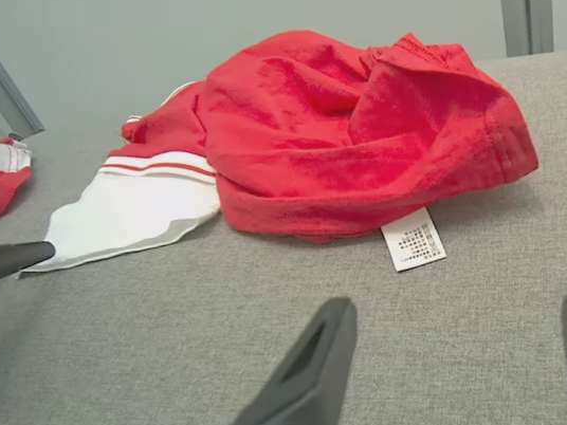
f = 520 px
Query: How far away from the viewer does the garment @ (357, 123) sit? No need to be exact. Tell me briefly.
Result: 311 mm, roughly.
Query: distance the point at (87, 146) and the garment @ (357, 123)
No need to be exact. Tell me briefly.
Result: Just about 341 mm.
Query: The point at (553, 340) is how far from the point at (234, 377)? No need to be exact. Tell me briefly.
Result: 141 mm
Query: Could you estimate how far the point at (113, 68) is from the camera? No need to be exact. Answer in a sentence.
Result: Its depth is about 1111 mm.
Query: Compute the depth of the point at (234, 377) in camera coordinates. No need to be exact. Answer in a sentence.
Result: Its depth is about 242 mm.
